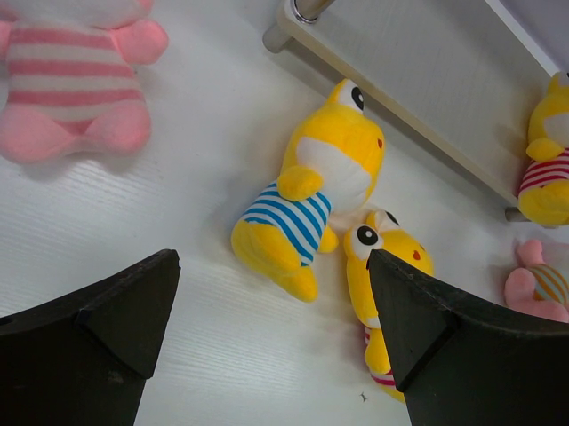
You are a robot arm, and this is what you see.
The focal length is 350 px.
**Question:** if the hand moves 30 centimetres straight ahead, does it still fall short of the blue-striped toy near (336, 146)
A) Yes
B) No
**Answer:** B

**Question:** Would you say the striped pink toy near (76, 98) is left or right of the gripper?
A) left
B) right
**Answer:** A

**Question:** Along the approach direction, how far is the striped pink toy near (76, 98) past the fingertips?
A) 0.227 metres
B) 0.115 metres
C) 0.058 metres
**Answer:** B

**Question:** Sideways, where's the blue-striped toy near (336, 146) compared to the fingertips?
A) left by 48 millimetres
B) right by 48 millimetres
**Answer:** B

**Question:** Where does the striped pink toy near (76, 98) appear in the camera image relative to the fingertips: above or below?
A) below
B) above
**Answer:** B

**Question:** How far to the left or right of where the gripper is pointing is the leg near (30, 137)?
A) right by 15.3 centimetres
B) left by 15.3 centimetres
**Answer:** B

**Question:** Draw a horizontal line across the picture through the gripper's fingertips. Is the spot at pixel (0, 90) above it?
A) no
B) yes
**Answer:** B

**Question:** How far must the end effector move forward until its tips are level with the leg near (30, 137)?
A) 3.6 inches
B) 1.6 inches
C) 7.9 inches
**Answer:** A

